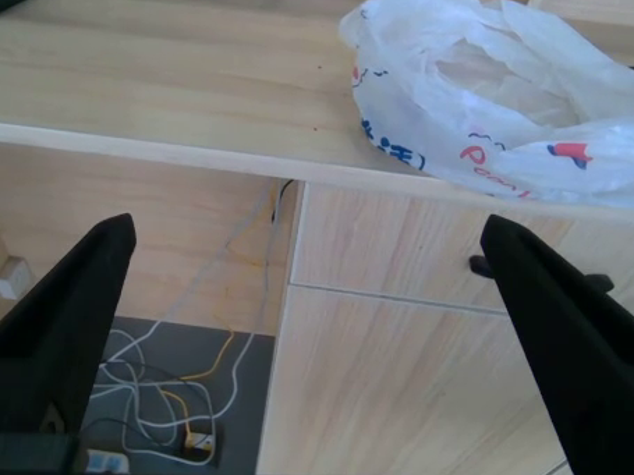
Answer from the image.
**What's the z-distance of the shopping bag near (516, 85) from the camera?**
About 50.7 centimetres from the camera.

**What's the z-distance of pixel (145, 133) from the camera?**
About 37.7 centimetres from the camera.

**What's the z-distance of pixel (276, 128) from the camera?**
About 40.8 centimetres from the camera.

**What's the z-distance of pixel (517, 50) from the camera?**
About 51.3 centimetres from the camera.

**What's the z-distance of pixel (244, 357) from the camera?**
About 129.1 centimetres from the camera.

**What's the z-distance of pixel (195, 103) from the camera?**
About 42.5 centimetres from the camera.

